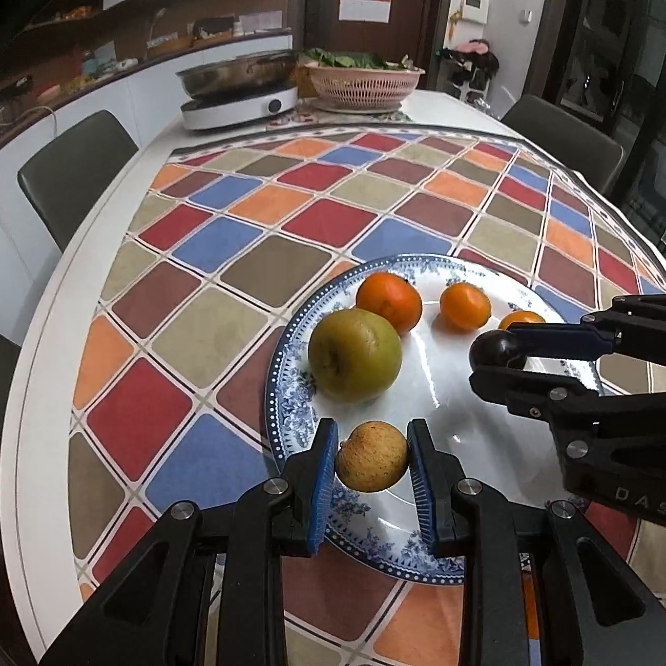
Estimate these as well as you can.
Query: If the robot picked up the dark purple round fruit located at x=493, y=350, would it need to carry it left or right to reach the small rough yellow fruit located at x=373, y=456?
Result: left
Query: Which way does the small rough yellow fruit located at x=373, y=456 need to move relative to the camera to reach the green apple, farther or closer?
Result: farther
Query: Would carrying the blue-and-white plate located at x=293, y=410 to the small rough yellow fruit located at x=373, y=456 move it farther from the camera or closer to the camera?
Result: closer
